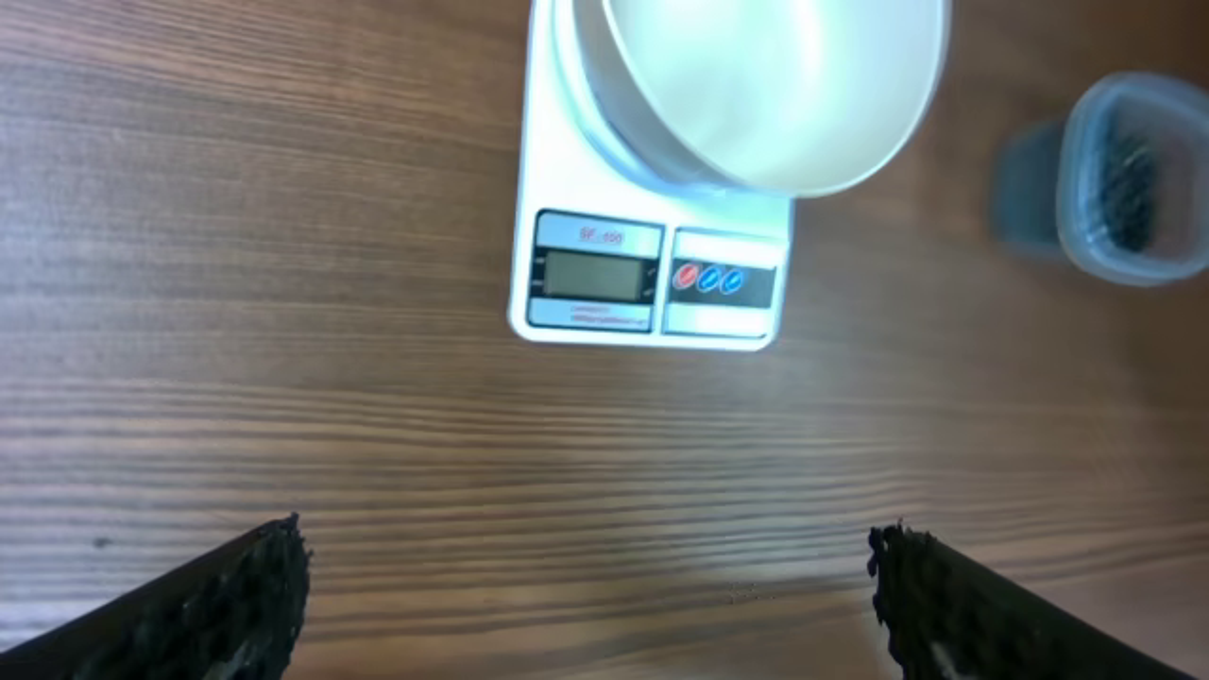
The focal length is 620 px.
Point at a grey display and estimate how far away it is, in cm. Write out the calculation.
Pixel: (590, 276)
Opposite edges: (547, 272), (641, 282)
Apparent span = √((641 - 547)² + (282 - 272)²) = 95 px
Actual span ≈ 4.8 cm
Depth = focal length · actual span / apparent span = 620 · 4.8 / 95 = 31.3 cm
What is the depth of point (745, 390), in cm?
36.1
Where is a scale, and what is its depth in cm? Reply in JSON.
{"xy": [648, 254], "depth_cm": 30.5}
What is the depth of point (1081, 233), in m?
0.366
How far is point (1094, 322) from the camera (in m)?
0.494
